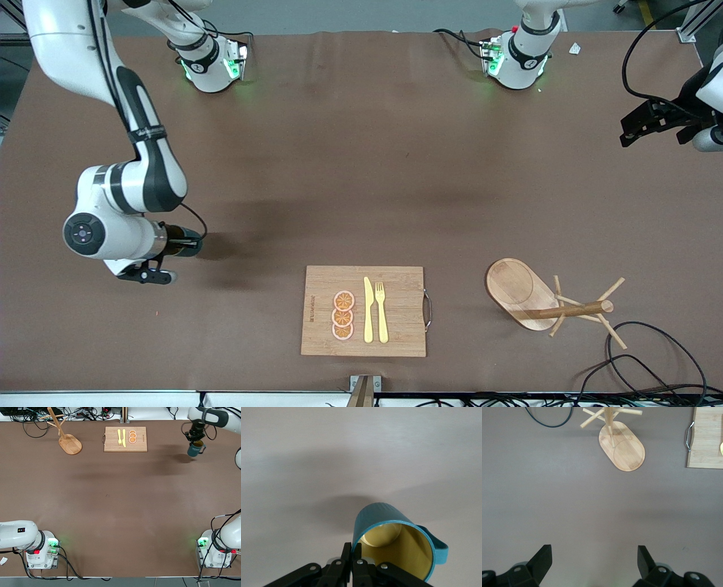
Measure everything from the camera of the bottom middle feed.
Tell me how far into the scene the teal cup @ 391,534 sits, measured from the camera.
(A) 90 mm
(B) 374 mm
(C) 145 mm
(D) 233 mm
(D) 233 mm

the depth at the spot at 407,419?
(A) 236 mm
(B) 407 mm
(A) 236 mm

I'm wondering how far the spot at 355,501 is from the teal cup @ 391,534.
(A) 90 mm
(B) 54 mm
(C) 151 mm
(A) 90 mm

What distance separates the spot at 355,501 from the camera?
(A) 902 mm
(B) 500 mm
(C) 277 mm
(C) 277 mm

